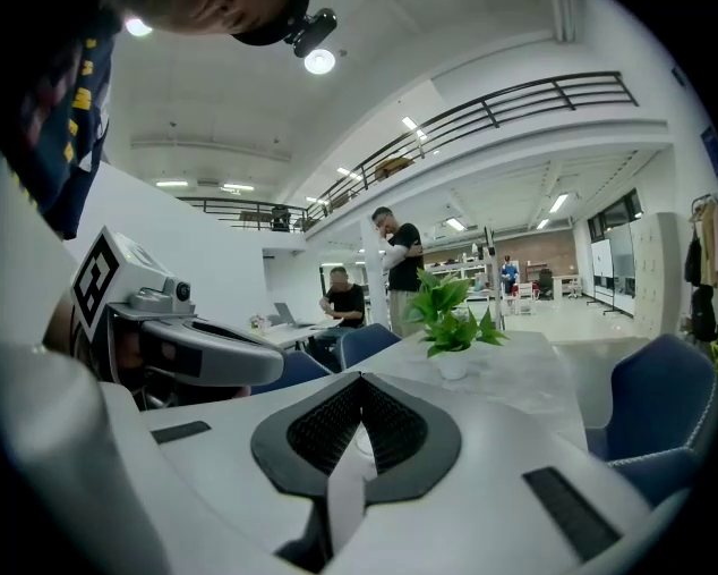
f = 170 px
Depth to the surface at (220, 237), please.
7 feet.

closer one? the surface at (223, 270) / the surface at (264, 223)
The surface at (223, 270).

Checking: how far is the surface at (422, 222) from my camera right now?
14 feet.

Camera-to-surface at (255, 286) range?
9 feet.

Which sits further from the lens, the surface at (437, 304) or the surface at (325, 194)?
The surface at (325, 194).

